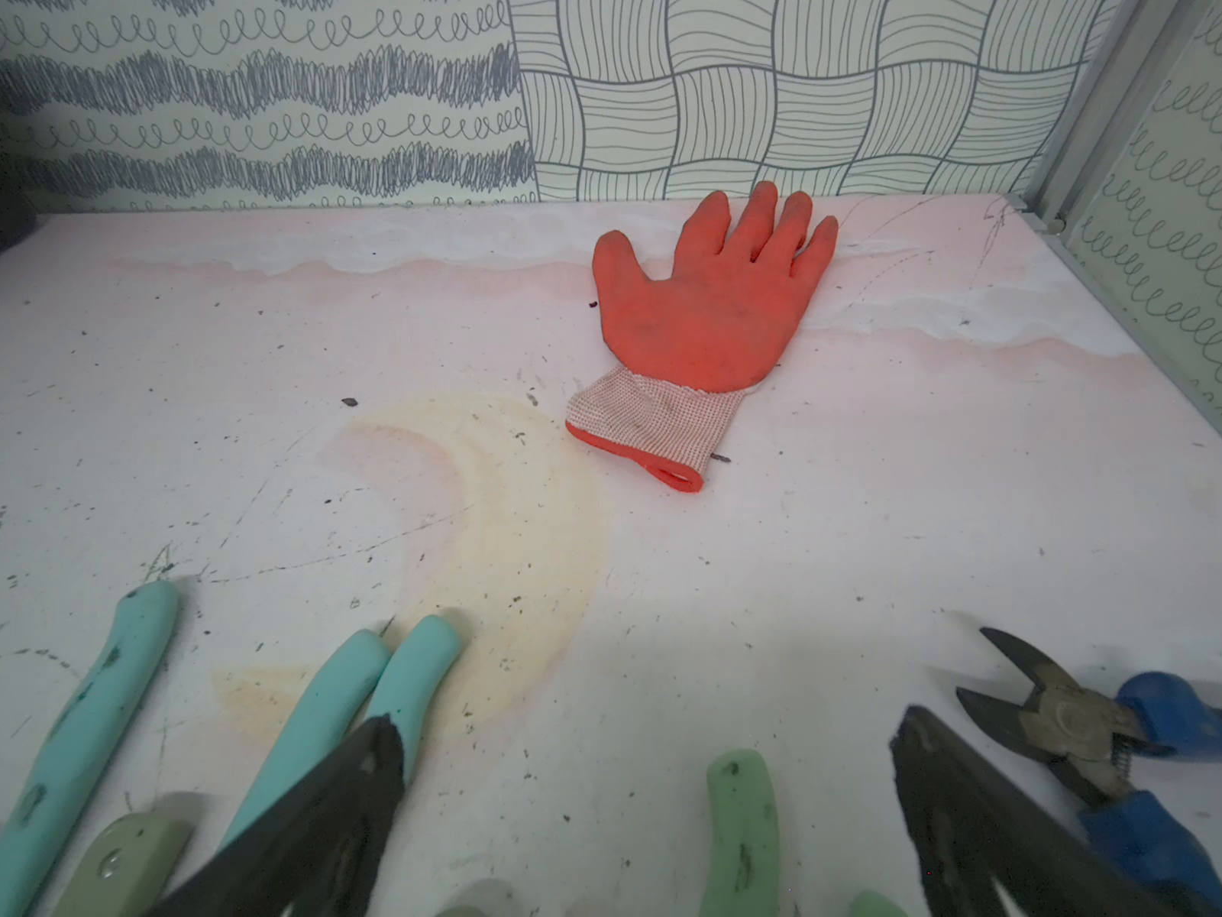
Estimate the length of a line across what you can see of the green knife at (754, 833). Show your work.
Real span ≈ 1.8 cm
Edge pixels: (711, 832), (779, 834)
Span in pixels = √((779 - 711)² + (834 - 832)²) = 68 px
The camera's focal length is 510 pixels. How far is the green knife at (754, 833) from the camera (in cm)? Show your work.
Distance = focal length × real span / span in pixels = 510 × 1.8 / 68 = 13.5 cm
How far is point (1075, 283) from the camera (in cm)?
29.8
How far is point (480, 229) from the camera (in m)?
0.35
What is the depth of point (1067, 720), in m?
0.14
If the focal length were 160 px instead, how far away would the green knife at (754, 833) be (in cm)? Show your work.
Distance = focal length × real span / span in pixels = 160 × 1.8 / 68 = 4.2 cm
